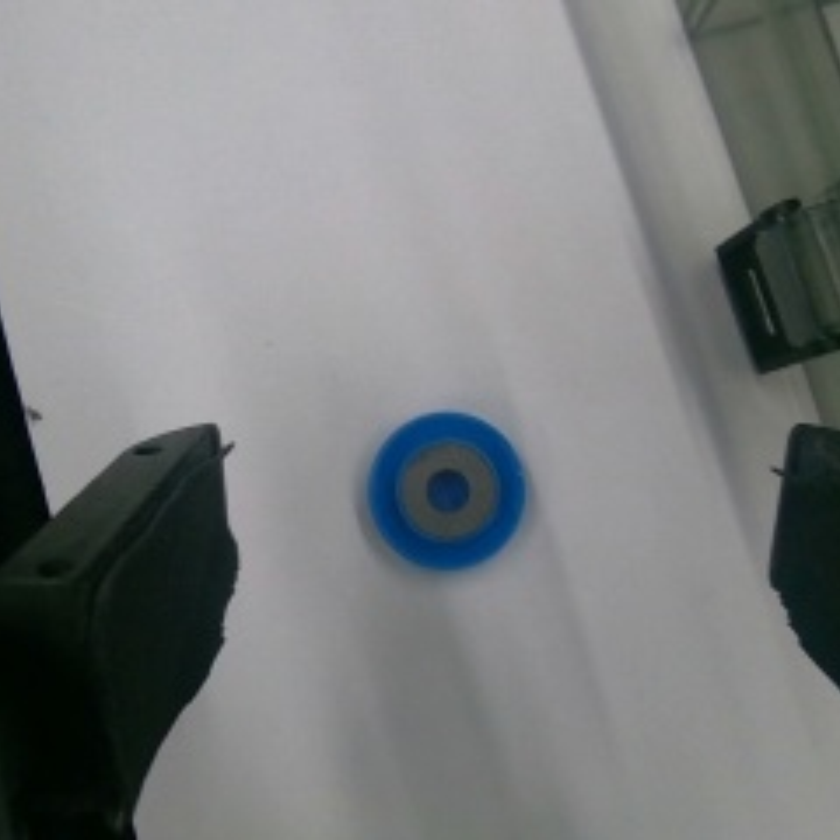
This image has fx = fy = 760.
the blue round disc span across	2.9 cm
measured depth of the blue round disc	14.3 cm
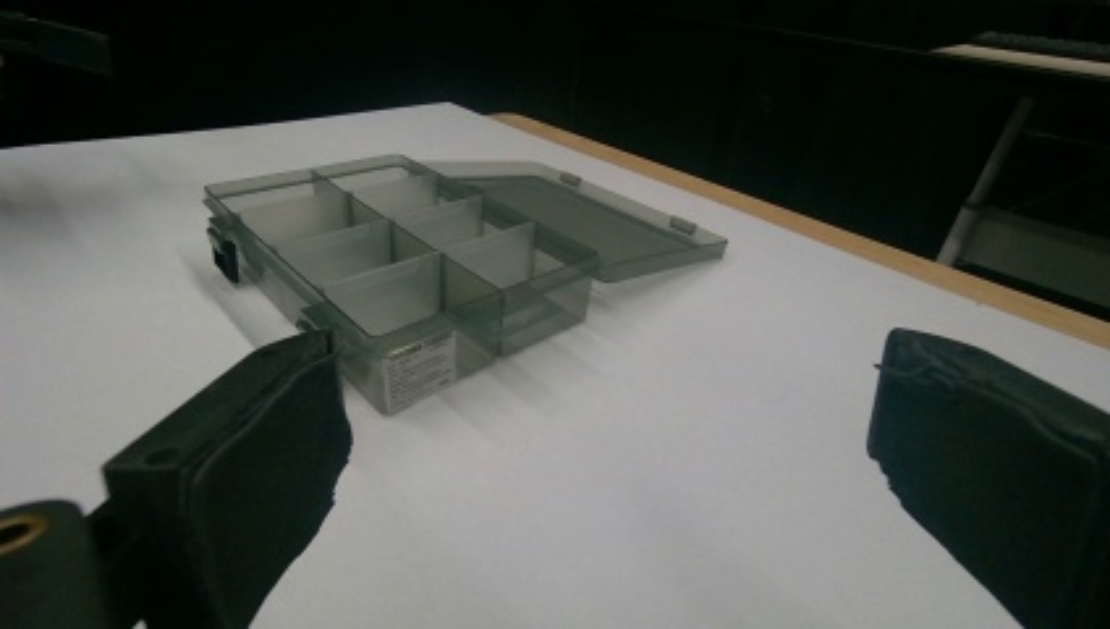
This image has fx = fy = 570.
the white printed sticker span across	3.1 cm
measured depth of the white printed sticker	23.8 cm
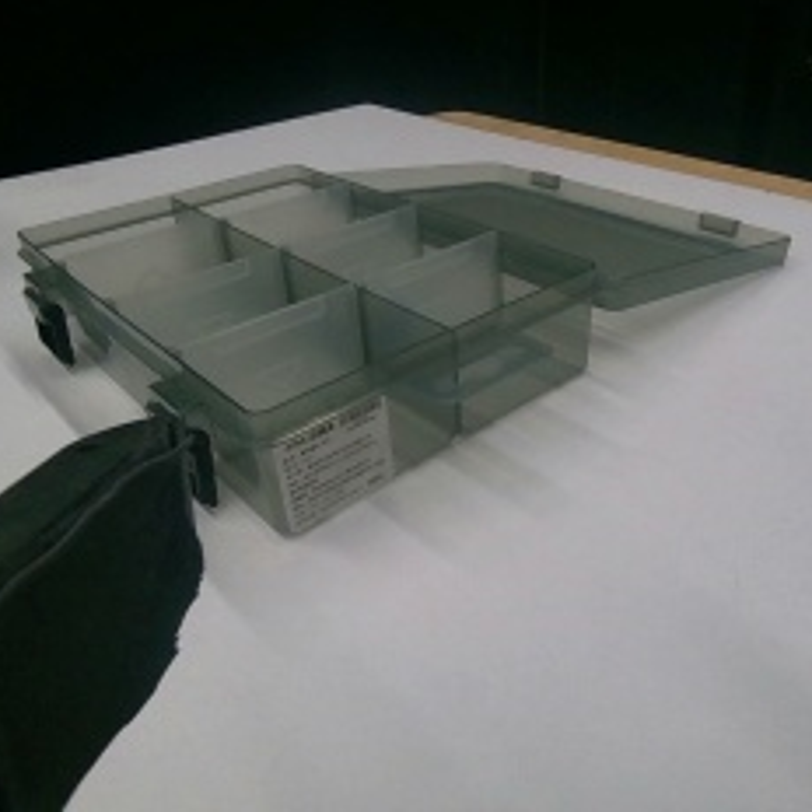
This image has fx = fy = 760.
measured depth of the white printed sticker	20.4 cm
